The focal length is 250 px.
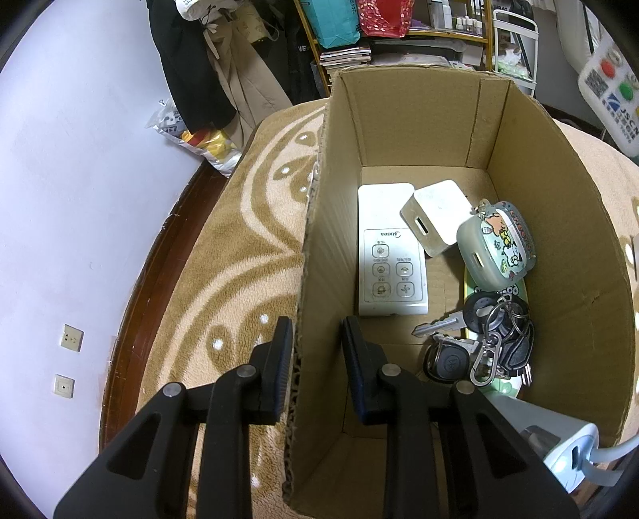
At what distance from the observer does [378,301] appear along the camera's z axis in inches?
6.30

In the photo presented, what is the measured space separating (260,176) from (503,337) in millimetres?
316

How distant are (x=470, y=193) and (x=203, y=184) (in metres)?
1.153

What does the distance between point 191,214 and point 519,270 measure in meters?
1.180

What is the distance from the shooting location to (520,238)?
0.118 m

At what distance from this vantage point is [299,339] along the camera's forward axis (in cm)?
7.2

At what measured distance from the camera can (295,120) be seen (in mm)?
362

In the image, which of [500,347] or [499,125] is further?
[499,125]

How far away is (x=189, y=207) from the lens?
3.350 feet

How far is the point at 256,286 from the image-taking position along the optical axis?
228 mm

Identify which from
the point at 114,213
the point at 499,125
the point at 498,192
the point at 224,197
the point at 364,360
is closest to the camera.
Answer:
the point at 364,360

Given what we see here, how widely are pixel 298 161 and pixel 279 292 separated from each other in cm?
17.5

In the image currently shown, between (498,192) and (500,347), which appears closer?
(500,347)

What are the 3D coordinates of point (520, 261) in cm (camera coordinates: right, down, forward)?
(12.9, 0.0, 11.5)

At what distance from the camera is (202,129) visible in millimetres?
762

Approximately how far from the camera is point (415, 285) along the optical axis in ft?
0.516

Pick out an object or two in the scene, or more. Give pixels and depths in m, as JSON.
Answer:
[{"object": "white Midea remote", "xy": [389, 256], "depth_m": 0.169}, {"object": "cardboard box", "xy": [320, 248], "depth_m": 0.094}, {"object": "white charger cube", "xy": [437, 216], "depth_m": 0.147}, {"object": "green cartoon earbud case", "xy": [497, 246], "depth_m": 0.119}]

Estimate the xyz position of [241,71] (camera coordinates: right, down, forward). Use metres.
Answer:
(-0.269, -0.685, 0.668)
